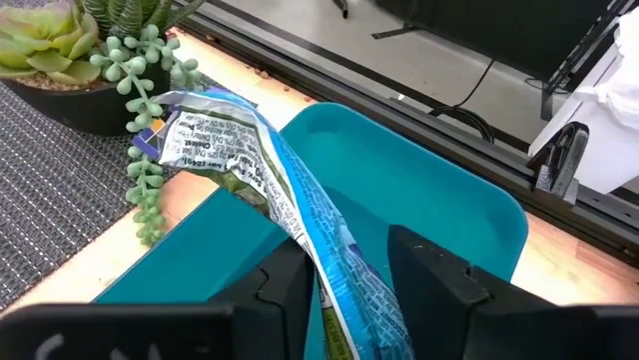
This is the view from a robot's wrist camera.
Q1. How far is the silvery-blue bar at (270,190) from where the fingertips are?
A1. 3.5 cm from the fingertips.

